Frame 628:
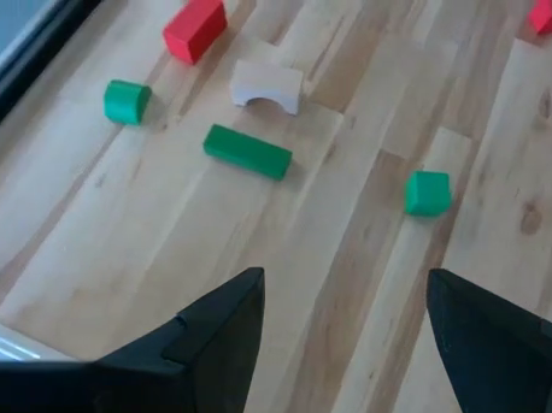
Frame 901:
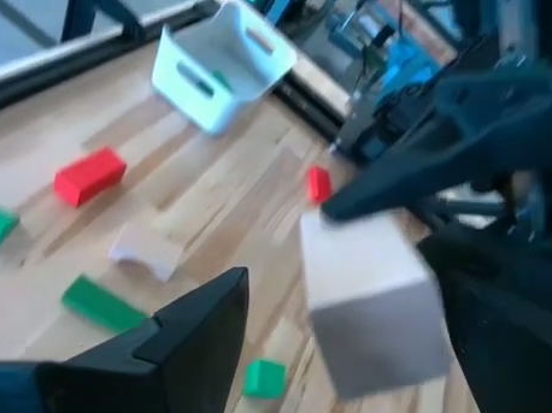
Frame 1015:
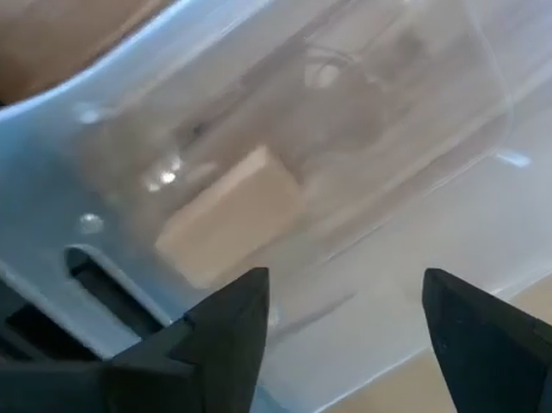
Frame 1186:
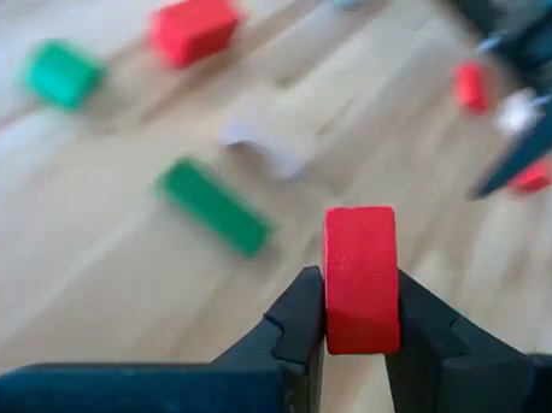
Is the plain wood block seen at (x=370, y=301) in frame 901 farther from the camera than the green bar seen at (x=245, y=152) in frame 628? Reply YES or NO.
NO
